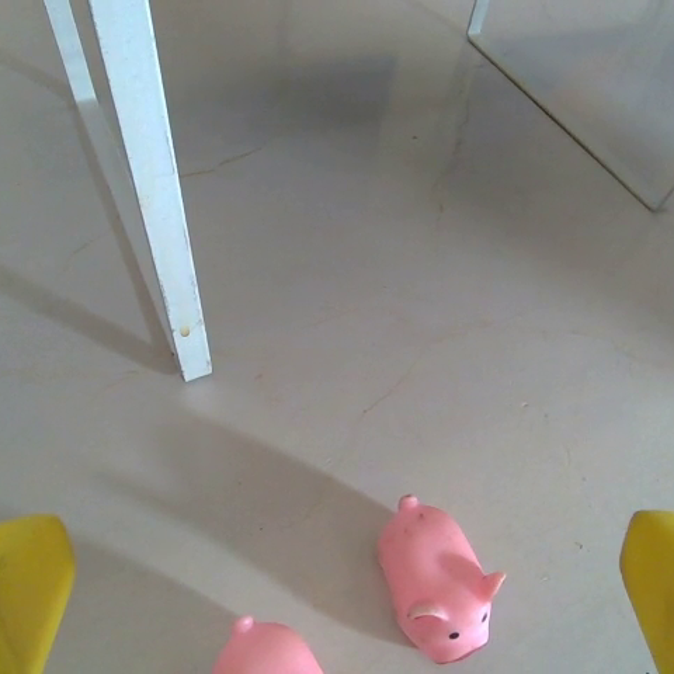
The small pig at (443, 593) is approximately 3.1 centimeters in width.
